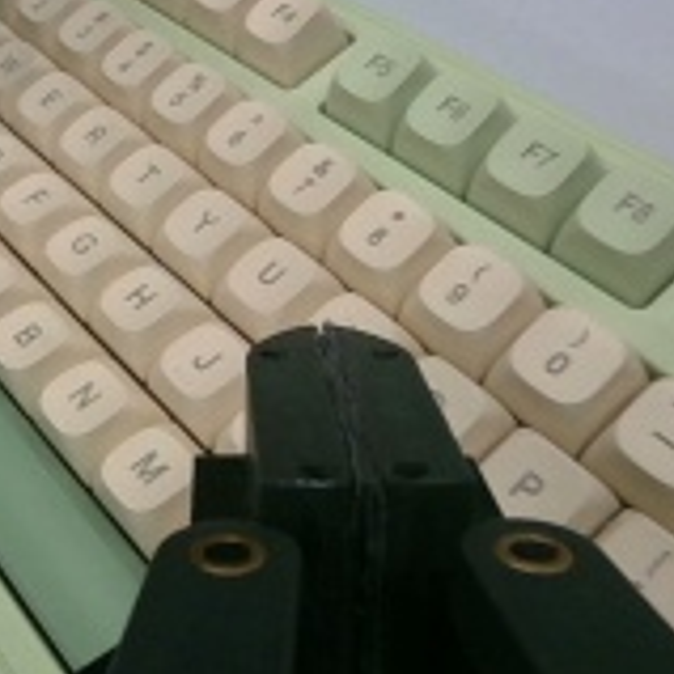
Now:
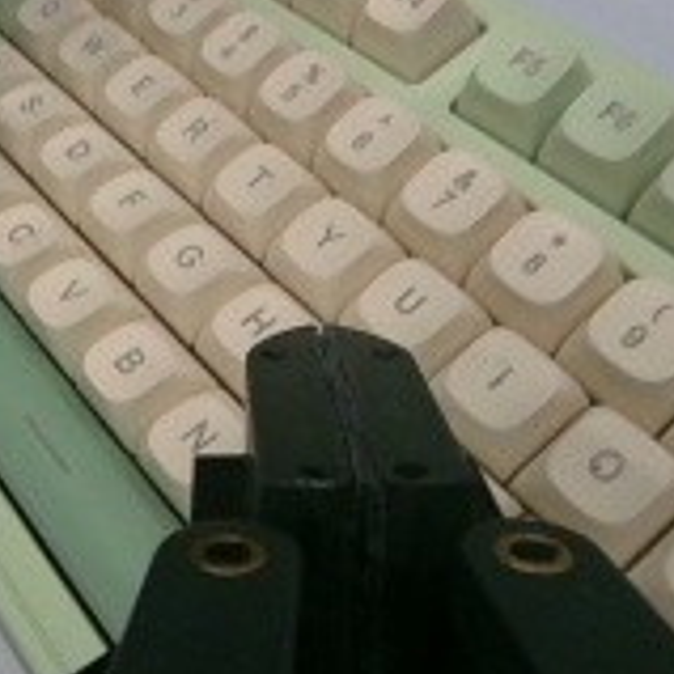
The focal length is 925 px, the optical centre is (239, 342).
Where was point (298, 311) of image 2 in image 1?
[180, 290]
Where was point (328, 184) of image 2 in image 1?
[210, 178]
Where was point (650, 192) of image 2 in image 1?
[480, 173]
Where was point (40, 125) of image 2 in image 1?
out of view
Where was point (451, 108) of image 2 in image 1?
[320, 108]
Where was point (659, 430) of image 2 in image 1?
[481, 376]
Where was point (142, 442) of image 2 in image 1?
[36, 404]
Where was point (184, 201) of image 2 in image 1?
[83, 197]
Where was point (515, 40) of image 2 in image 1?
[371, 46]
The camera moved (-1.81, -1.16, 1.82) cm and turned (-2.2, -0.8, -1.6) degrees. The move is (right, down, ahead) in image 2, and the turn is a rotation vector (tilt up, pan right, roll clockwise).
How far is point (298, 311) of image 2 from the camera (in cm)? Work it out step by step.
Same point in image 1: (180, 290)
Lens distortion: small
With the camera's turn undone = (180, 290) rotated by (2.2, 0.8, 1.6) degrees = (195, 253)
Disparity in x = 195 - 298 = -103 px
Pixels from centre = 195 - 239 = -44 px
Depth = (focal length * move right - pixels from centre * move ahead) / disparity = (925 * (-1.81) - (-44) * 1.82) / (-103) = (-1674.25 - (-80.08)) / (-103) = -1594.17 / (-103) = 15.5 cm
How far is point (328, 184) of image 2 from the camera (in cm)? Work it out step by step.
Same point in image 1: (210, 178)
Lens distortion: small
With the camera's turn undone = (210, 178) rotated by (2.2, 0.8, 1.6) degrees = (228, 141)
Disparity in x = 228 - 328 = -100 px
Pixels from centre = 228 - 239 = -11 px
Depth = (focal length * move right - pixels from centre * move ahead) / disparity = (925 * (-1.81) - (-11) * 1.82) / (-100) = (-1674.25 - (-20.02)) / (-100) = -1654.23 / (-100) = 16.5 cm
